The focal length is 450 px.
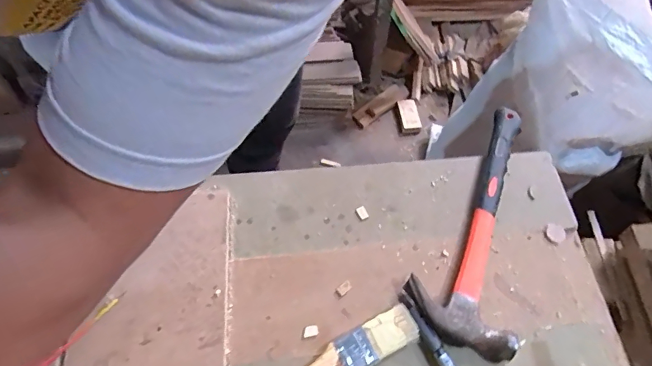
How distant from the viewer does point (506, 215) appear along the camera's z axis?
0.443 metres

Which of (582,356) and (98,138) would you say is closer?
(98,138)

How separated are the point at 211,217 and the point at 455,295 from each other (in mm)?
239

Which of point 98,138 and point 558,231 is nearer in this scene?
point 98,138

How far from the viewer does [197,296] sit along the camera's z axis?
398 millimetres

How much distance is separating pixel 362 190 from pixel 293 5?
0.283 m

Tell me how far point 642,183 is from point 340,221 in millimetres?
956

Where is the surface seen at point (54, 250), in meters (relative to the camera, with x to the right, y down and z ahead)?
(-0.122, 0.031, 0.210)

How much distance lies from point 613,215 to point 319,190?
1.021m

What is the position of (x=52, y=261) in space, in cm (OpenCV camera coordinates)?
(-12.2, 3.6, 20.8)

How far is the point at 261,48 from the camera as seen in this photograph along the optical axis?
0.199 m

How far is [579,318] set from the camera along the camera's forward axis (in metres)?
0.387

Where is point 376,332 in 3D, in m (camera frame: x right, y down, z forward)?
(0.043, 0.128, 0.374)

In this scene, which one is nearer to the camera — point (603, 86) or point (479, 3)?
point (603, 86)

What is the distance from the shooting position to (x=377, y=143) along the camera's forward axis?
148.9 cm

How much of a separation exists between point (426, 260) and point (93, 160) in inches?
11.98

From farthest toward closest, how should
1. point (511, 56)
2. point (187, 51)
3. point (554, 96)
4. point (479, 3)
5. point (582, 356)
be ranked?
point (479, 3) → point (511, 56) → point (554, 96) → point (582, 356) → point (187, 51)

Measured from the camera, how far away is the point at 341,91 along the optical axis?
1.412 metres

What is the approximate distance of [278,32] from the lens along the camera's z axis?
19.8 centimetres

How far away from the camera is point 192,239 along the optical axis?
42.4cm

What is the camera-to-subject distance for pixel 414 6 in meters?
1.857

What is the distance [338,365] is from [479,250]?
170 millimetres

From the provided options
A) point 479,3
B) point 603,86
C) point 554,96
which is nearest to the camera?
point 603,86
